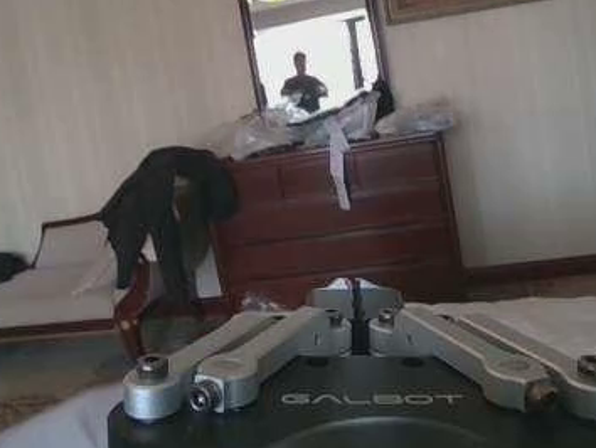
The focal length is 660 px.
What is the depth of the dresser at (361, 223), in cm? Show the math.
Actual size ≈ 115.6 cm
Edges: (212, 238), (454, 215)
Size in pixels = √((454 - 212)² + (238 - 215)²) = 243 px
Depth = focal length × actual size / size in pixels = 660 × 115.6 / 243 = 314.0 cm
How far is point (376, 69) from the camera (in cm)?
338.6
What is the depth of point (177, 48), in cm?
363.4
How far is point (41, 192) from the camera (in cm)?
391.5
